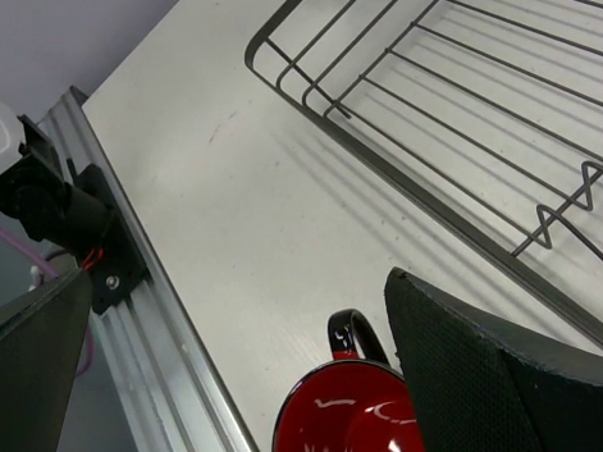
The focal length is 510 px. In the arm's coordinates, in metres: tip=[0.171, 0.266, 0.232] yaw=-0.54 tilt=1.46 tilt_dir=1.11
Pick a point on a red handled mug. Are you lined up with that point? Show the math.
Red handled mug: pixel (347, 446)
Spot straight below the gripper: (436, 396)
Gap right in the picture ~ -0.050 m
Gap up in the picture ~ -0.027 m
Picture right, in the arm's axes = (cos(yaw), sin(yaw)) = (cos(-0.54), sin(-0.54)) = (0.858, -0.514)
Picture up, in the arm's axes = (-sin(yaw), cos(yaw)) = (0.514, 0.858)
Move = gap right * picture right + gap up * picture up = -0.050 * (0.858, -0.514) + (-0.027) * (0.514, 0.858) = (-0.057, 0.003) m
New position = tip + move = (0.171, 0.266) + (-0.057, 0.003) = (0.114, 0.269) m
Distance to move = sqrt((-0.057)**2 + 0.003**2) = 0.057 m
Lined up (within 0.02 m)? 0.057 >= 0.02, so no
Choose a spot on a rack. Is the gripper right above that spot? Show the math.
Rack: pixel (473, 72)
Spot straight below the gripper: (436, 396)
Gap right in the picture ~ 0.075 m
Gap up in the picture ~ 0.227 m
Picture right, in the arm's axes = (cos(yaw), sin(yaw)) = (cos(-0.54), sin(-0.54)) = (0.858, -0.514)
Picture up, in the arm's axes = (-sin(yaw), cos(yaw)) = (0.514, 0.858)
Move = gap right * picture right + gap up * picture up = 0.075 * (0.858, -0.514) + 0.227 * (0.514, 0.858) = (0.181, 0.156) m
New position = tip + move = (0.171, 0.266) + (0.181, 0.156) = (0.352, 0.422) m
Distance to move = sqrt(0.181**2 + 0.156**2) = 0.239 m
Lined up (within 0.02 m)? 0.239 >= 0.02, so no
